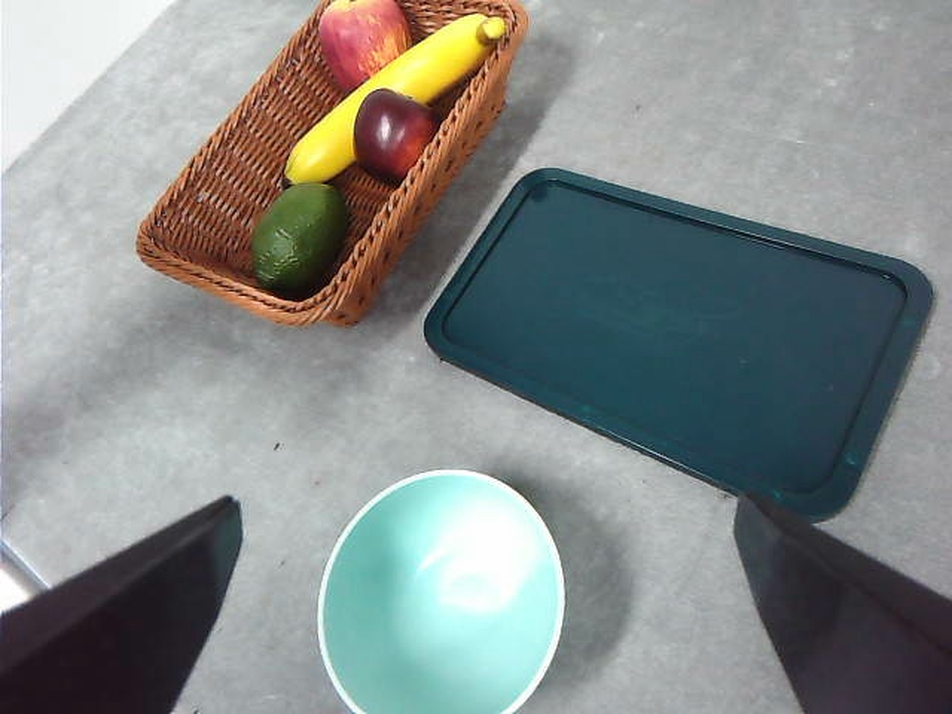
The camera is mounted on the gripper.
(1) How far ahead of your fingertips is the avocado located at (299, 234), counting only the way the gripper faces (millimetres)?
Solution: Something like 341 mm.
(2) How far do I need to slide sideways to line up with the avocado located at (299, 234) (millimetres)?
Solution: It's 125 mm left.
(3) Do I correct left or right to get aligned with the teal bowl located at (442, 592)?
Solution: My answer: left.
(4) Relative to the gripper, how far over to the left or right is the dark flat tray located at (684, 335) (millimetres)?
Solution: Estimate: 117 mm right.
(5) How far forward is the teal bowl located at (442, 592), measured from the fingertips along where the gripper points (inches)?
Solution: About 7.6 in, forward only.
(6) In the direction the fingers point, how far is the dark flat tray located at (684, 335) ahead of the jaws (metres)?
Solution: 0.272 m along the approach axis.
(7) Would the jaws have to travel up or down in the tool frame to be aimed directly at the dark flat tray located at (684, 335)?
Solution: It's down.
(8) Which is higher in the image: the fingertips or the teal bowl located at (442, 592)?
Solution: The fingertips are higher in the image.
